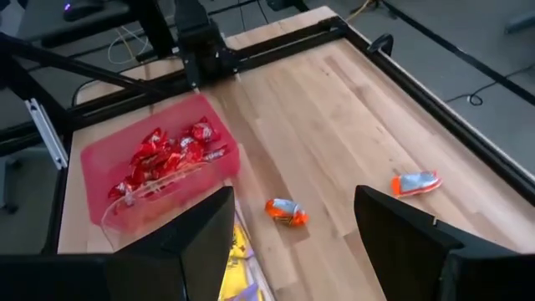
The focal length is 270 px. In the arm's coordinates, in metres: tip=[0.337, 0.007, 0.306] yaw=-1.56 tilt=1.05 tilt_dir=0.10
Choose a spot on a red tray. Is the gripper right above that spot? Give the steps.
Red tray: pixel (209, 167)
Spot straight below the gripper: below the picture
Error right in the picture ≈ -0.153 m
Error up in the picture ≈ 0.201 m
Picture right, in the arm's axes = (cos(yaw), sin(yaw)) = (cos(-1.56), sin(-1.56)) = (0.011, -1.000)
Picture up, in the arm's axes = (-sin(yaw), cos(yaw)) = (1.000, 0.011)
Move = error right × picture right + error up × picture up = -0.153 × (0.011, -1.000) + 0.201 × (1.000, 0.011) = (0.199, 0.155) m
New position = tip + move = (0.337, 0.007) + (0.199, 0.155) = (0.536, 0.162) m
Length of the move = √(0.199² + 0.155²) = 0.252 m
Lined up (within 0.02 m)? 0.252 ≥ 0.02, so no
